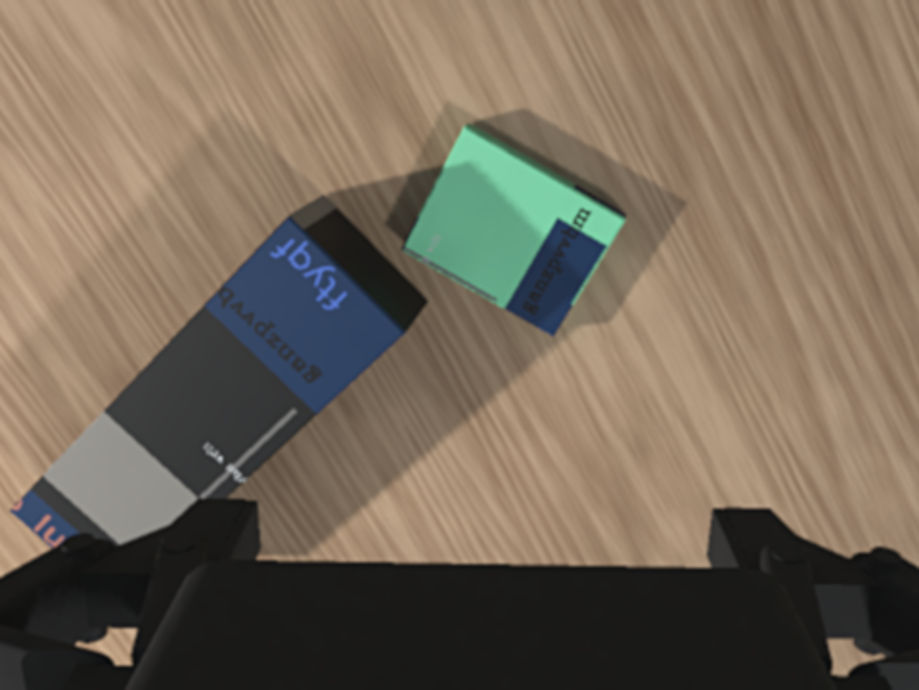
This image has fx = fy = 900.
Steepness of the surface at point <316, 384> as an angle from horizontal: 0°
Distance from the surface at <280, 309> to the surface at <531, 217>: 9.1 cm
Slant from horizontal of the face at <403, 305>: 90°
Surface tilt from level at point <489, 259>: 0°
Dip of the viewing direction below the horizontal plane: 67°
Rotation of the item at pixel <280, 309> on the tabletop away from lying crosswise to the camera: 45°
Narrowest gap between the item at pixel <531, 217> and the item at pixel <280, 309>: 0.9 cm
